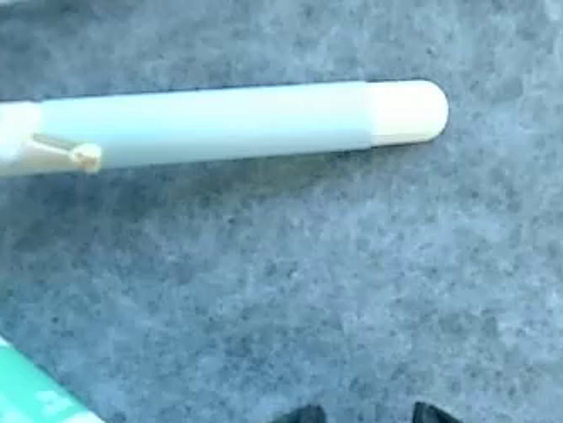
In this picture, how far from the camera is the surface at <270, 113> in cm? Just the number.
14.4
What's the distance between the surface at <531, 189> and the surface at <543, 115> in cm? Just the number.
1.6
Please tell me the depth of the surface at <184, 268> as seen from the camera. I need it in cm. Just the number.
15.2
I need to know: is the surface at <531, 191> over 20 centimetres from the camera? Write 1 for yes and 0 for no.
0
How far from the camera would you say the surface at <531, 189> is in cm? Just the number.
14.8
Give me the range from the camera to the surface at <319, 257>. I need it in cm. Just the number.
15.0
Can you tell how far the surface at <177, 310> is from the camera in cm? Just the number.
15.0
